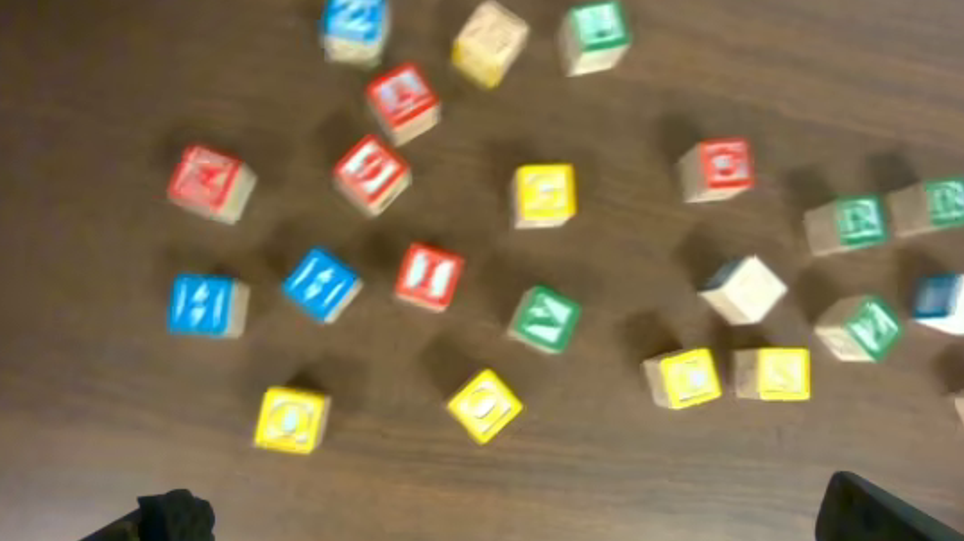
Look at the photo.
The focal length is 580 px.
Which item is farther from the fingertips of the robot's gripper, the yellow cube seen at [486, 405] or the yellow-faced cube seen at [545, 181]?
Answer:
yellow-faced cube
in this photo, which way does the blue cube seen at [323, 285] have to slide to end up at the yellow cube seen at [486, 405]: right or left?
Answer:
right
Which vertical direction in the frame gets the yellow-faced cube seen at [545, 181] over to the blue cube seen at [323, 285]?
Answer:
down
Will the fingertips go beyond the blue cube seen at [323, 285] if the gripper is pushed forward 500 mm?
Answer:
Yep.
